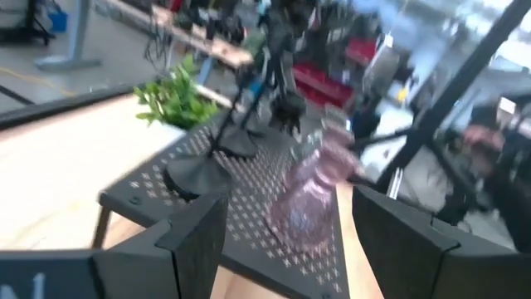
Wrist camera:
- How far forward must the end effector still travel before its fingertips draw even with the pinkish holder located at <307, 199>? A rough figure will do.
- The pinkish holder located at <307, 199> is 13 centimeters ahead.
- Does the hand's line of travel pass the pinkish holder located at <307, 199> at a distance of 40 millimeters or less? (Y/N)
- N.
